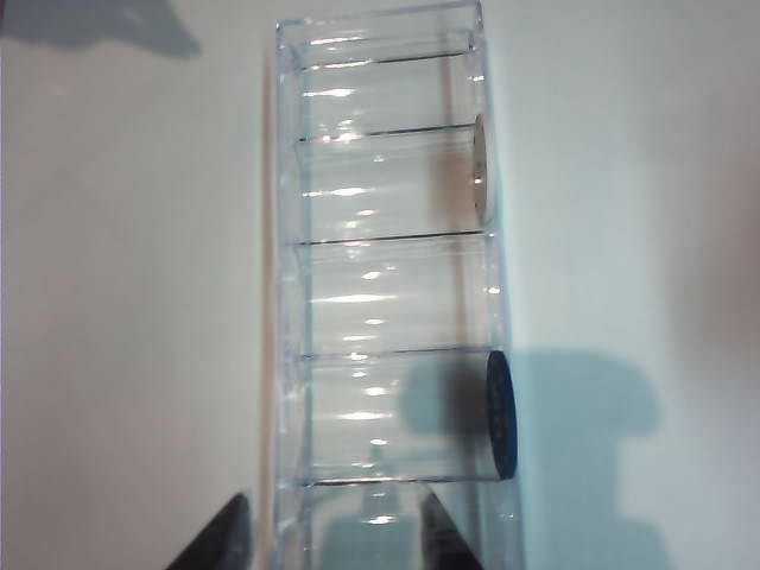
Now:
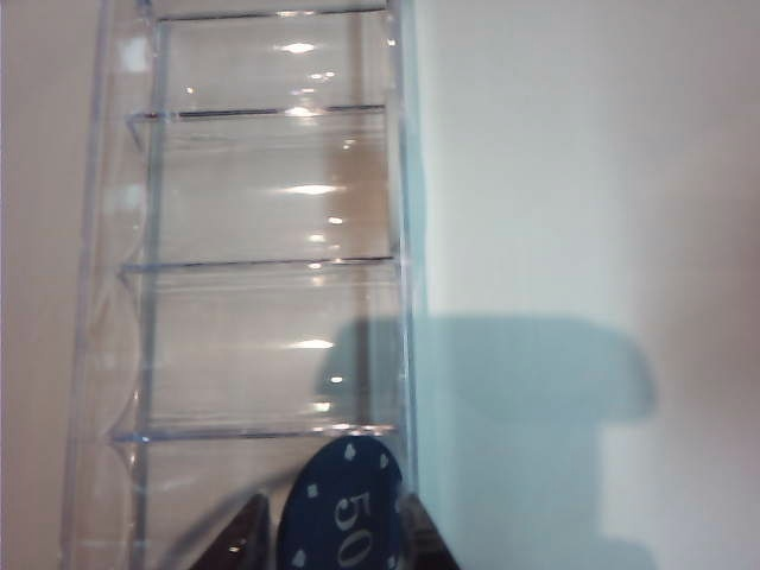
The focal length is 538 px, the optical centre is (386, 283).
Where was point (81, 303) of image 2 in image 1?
[259, 272]
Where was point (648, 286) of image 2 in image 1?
[670, 249]
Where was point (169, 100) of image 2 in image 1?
[313, 127]
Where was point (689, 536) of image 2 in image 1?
[704, 427]
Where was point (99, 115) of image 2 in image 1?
[263, 140]
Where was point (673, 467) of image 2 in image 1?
[691, 378]
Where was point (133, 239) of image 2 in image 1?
[293, 226]
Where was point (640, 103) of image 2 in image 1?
[662, 114]
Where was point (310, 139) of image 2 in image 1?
[414, 151]
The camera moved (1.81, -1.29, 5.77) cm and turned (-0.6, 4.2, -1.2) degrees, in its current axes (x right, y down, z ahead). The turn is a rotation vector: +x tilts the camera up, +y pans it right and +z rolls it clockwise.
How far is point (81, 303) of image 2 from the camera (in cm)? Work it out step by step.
In image 1: (259, 272)
Lens distortion: small
With the camera's turn undone = (259, 272) rotated by (0.6, -4.2, 1.2) degrees = (217, 263)
Shift in x = 217 - 81 = 136 px
Pixels from centre = 217 - 386 = -169 px
Depth = (focal length · move right - pixels from centre · move ahead) / shift = (538 · 1.81 - (-169) · 5.77) / 136 = (973.78 - (-975.13)) / 136 = 1948.91 / 136 = 14.3 cm
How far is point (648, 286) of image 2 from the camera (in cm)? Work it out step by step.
In image 1: (670, 249)
Lens distortion: small
With the camera's turn undone = (670, 249) rotated by (0.6, -4.2, 1.2) degrees = (622, 250)
Shift in y = 250 - 286 = -36 px
Pixels from centre = 250 - 283 = -33 px
Depth = (focal length · move down - pixels from centre · move ahead) / shift = (538 · (-1.29) - (-33) · 5.77) / (-36) = (-694.02 - (-190.41)) / (-36) = -503.61 / (-36) = 14.0 cm
